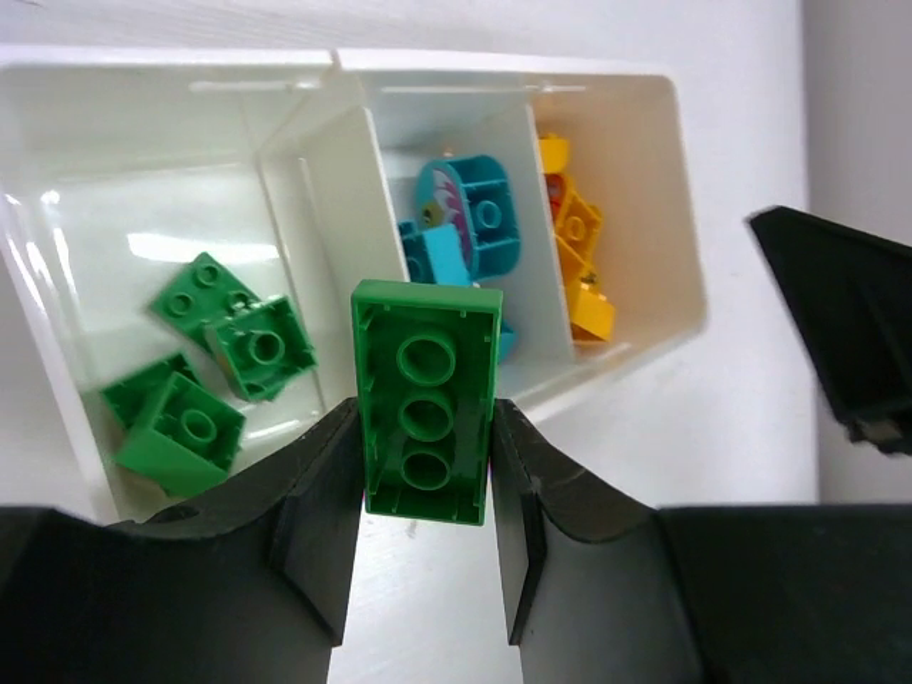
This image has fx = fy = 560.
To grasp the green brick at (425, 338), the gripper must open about 1.2 inches.
